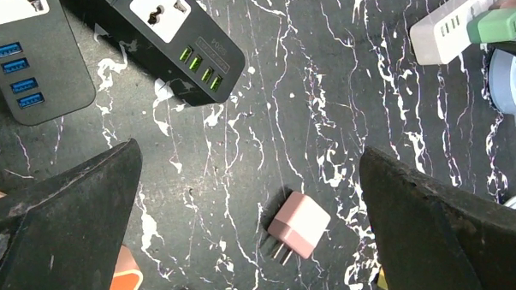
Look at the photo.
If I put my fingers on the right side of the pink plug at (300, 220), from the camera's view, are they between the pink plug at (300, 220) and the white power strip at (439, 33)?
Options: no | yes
yes
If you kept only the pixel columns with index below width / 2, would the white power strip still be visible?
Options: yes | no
no
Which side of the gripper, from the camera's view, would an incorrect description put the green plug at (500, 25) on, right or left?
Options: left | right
left
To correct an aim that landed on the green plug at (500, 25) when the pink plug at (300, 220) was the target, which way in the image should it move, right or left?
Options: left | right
left
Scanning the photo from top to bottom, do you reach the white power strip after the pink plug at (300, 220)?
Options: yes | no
no
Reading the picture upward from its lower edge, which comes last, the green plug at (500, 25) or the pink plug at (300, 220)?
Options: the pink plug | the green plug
the green plug
